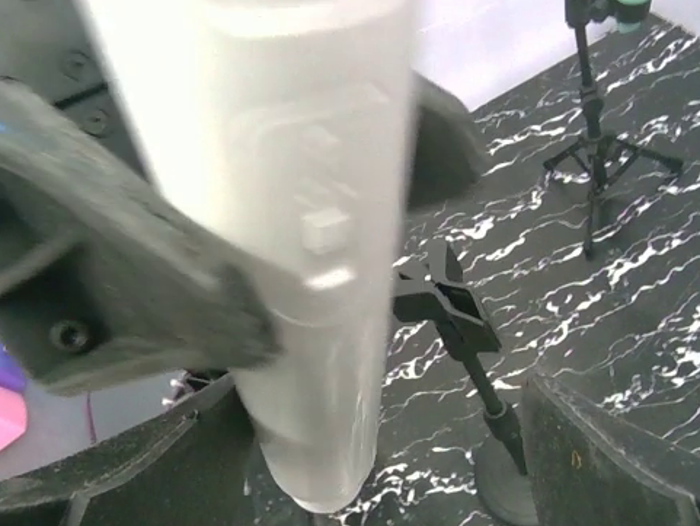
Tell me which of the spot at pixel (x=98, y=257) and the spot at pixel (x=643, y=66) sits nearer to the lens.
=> the spot at pixel (x=98, y=257)
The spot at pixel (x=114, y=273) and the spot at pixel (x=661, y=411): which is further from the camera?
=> the spot at pixel (x=661, y=411)
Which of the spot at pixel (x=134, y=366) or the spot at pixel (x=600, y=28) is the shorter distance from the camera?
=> the spot at pixel (x=134, y=366)
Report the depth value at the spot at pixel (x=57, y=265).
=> about 11.1 centimeters
